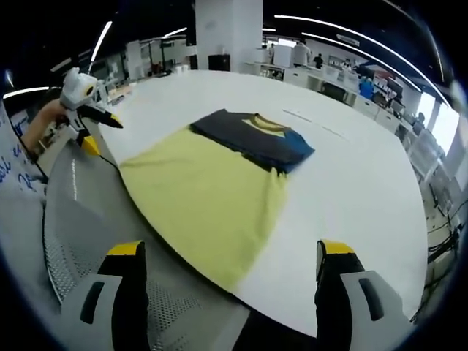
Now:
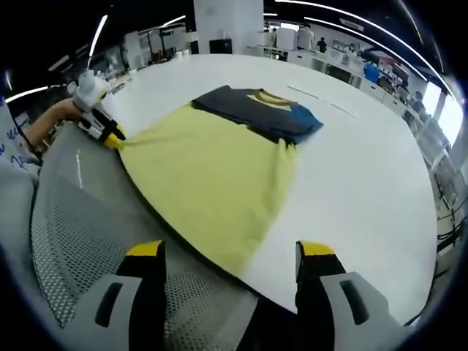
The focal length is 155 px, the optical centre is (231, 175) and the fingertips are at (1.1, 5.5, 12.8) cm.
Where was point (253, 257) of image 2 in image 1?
[245, 275]
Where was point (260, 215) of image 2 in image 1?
[252, 239]
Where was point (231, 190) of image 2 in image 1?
[226, 216]
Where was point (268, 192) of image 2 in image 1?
[259, 218]
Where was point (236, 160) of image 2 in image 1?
[231, 188]
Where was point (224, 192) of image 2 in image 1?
[219, 218]
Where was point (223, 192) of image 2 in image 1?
[218, 218]
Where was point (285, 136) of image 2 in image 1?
[277, 165]
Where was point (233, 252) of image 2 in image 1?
[227, 271]
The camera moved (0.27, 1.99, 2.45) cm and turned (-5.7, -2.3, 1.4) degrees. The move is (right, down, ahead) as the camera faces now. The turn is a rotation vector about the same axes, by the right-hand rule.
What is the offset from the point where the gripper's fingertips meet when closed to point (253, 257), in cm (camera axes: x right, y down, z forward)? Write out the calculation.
Match in image 1: (245, 275)
Lens distortion: too large to triangulate
Depth by eye ≈ 16.3 cm
Right of the camera ≈ 2.6 cm
Down from the camera ≈ 9.5 cm
From the fingertips = (right, down, depth) − fingertips = (2.6, 9.5, 16.3) − (1.1, 5.5, 12.8) = (1.5, 4.0, 3.5) cm
Between the fingers? no
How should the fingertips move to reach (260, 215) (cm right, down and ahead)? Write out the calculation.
Match in image 1: (252, 239)
Lens distortion: small
Without the rotation = (252, 239) rotated by (5.7, 2.3, -1.4) degrees = (259, 221)
Disparity in y = 221 − 215 = 6 px, too small to triangulate
Depth by eye ≈ 19.1 cm
Right of the camera ≈ 3.7 cm
Down from the camera ≈ 5.1 cm
From the fingertips = (right, down, depth) − fingertips = (3.7, 5.1, 19.1) − (1.1, 5.5, 12.8) = (2.6, -0.4, 6.3) cm
Between the fingers? no
